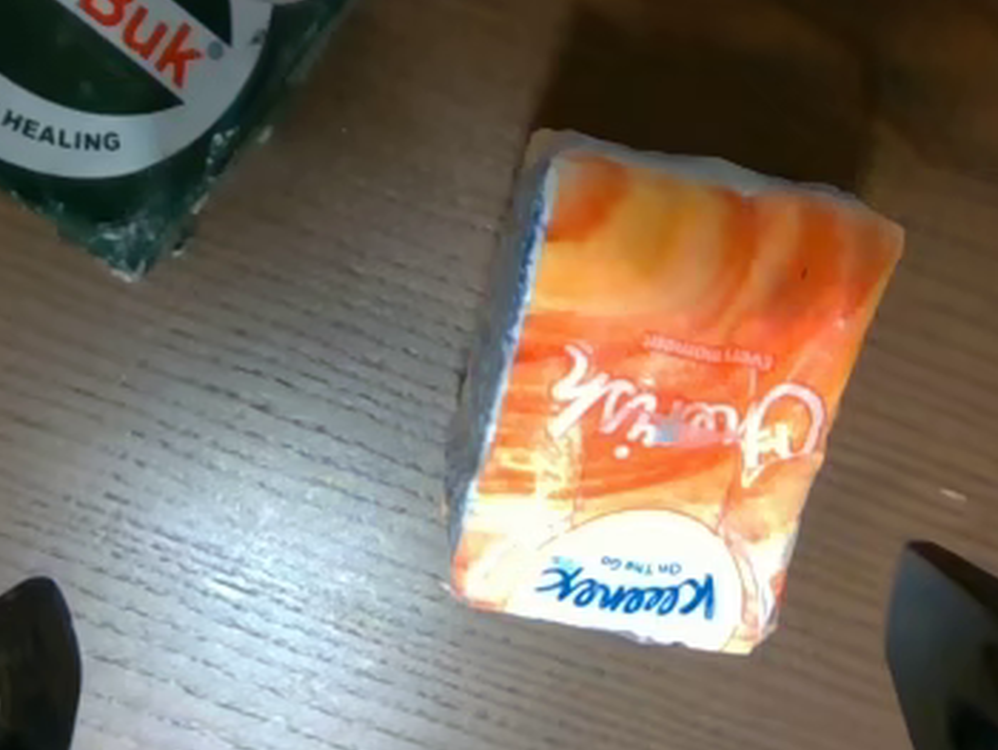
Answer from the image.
Camera distance of the orange packet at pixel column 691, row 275?
1. 127 millimeters
2. 190 millimeters
-> 1.
Is moving up or moving down in the wrist cam view what aims the gripper at the orange packet?
1. up
2. down
-> 1.
Looking at the image, is the orange packet situated on the gripper's left or right?
1. left
2. right
-> 2.
